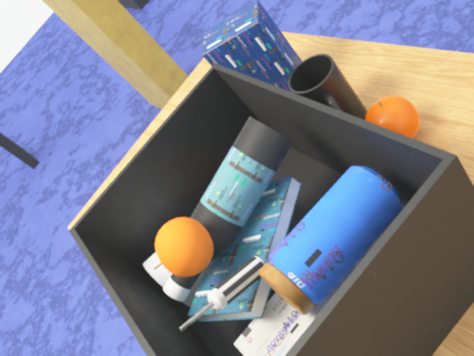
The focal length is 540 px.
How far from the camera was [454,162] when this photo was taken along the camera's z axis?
1.401ft

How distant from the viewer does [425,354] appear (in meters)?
0.512

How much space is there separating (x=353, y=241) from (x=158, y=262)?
0.286 metres

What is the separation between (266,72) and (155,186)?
240 mm

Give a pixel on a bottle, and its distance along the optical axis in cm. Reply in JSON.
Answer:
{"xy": [235, 192], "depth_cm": 60.8}

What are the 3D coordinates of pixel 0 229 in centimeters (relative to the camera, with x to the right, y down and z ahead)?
(-127.9, 27.8, 290.1)

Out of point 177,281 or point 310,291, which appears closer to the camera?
point 310,291

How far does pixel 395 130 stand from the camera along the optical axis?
649mm

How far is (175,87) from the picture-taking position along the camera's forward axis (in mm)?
2256

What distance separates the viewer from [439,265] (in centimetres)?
46.9

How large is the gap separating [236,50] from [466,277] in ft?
1.470

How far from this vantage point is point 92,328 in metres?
1.968

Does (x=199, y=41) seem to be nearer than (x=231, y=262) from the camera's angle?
No

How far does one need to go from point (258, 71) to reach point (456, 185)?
1.409 feet

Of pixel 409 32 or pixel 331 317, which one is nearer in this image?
pixel 331 317

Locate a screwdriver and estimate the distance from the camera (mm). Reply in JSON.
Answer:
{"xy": [230, 288], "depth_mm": 529}

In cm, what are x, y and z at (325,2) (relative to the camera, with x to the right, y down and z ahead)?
(37.7, -74.6, 228.4)

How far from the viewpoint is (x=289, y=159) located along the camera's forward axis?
794mm

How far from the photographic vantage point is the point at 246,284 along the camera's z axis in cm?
54.0
